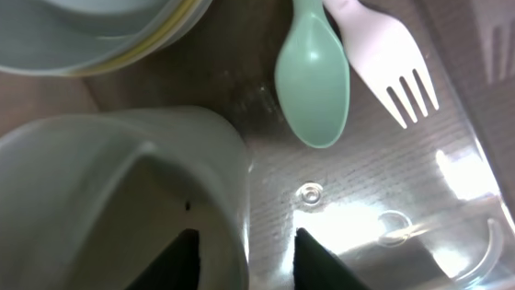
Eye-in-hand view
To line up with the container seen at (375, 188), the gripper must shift right.
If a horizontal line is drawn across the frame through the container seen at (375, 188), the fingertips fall below it.
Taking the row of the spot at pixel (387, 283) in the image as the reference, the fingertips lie above it.
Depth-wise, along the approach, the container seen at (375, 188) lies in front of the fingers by 5.1 centimetres.
